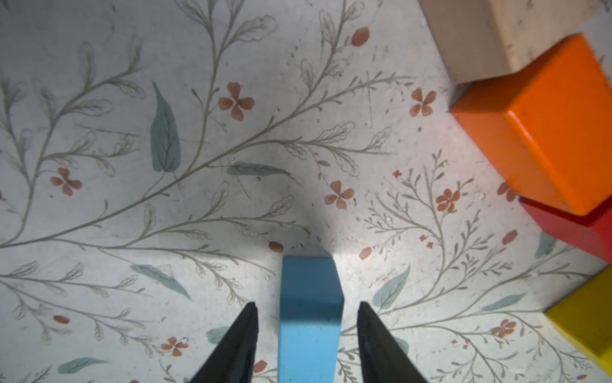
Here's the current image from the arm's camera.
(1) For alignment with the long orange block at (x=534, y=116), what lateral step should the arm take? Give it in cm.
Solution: 7.8 centimeters to the right
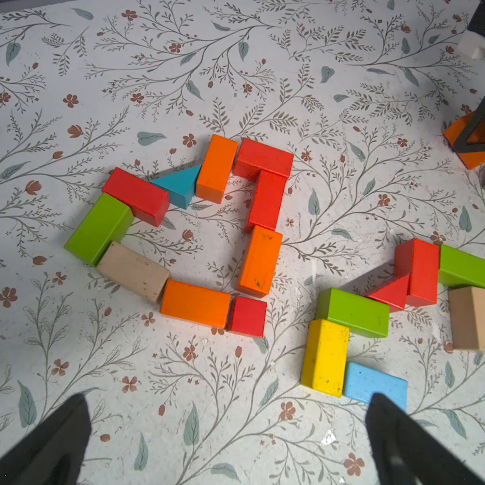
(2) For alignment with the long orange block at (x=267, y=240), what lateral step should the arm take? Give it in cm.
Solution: 4.0 centimeters to the right
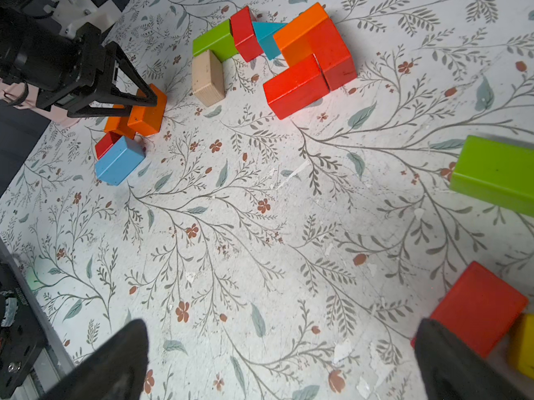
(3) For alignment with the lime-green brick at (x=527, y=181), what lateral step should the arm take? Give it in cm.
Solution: 14.2 centimeters to the right
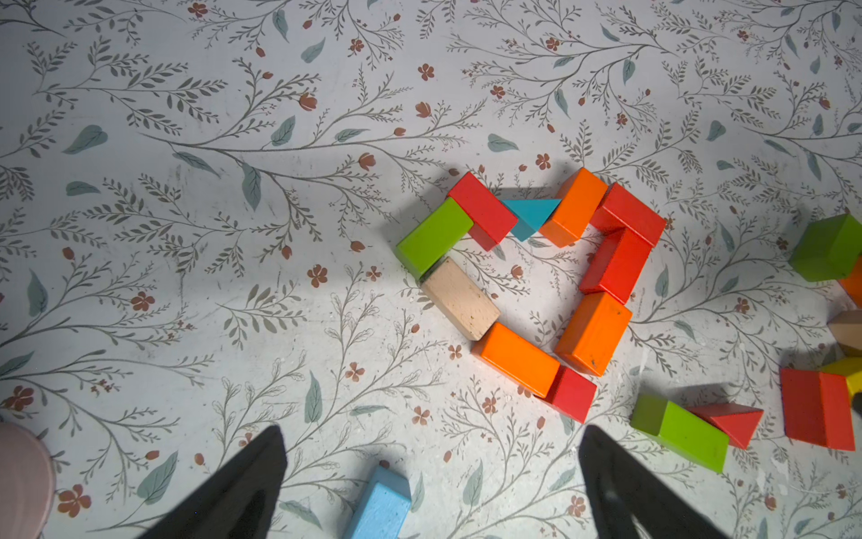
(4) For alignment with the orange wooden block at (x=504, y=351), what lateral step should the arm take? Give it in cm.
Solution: 5.6 centimeters to the right
